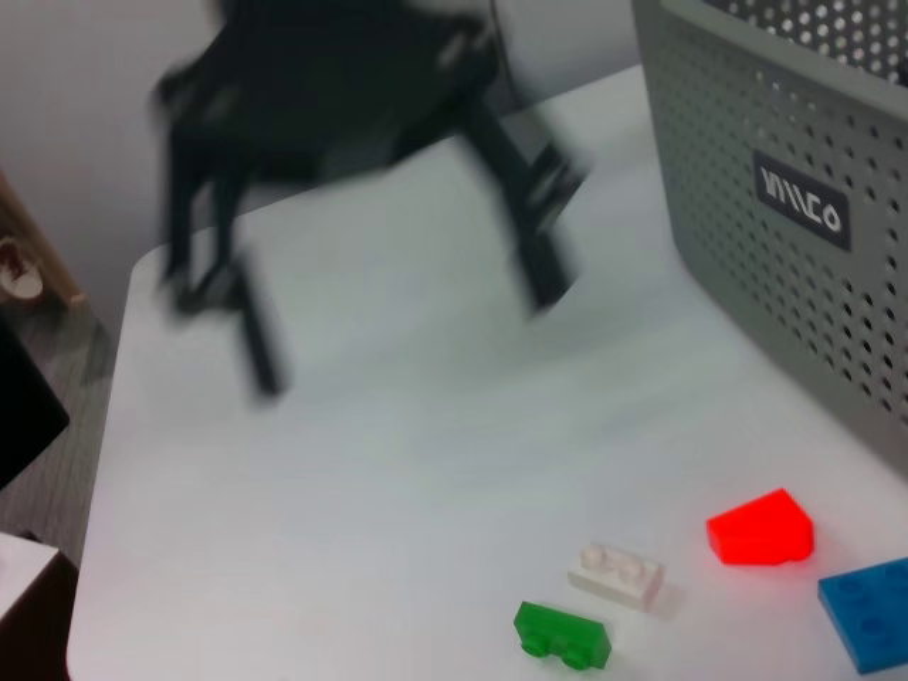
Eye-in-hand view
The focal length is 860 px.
What is the real-world size of the small white block @ (x=610, y=573) at its longest? 3.1 cm
What is the real-world size of the red block @ (x=768, y=531) at its longest? 3.4 cm
Report the depth value at the red block @ (x=768, y=531). 30.3 cm
What depth does the camera see the small white block @ (x=610, y=573) at? 31.7 cm
For a two-finger grasp, how wide is the small white block @ (x=610, y=573)? 1.8 cm
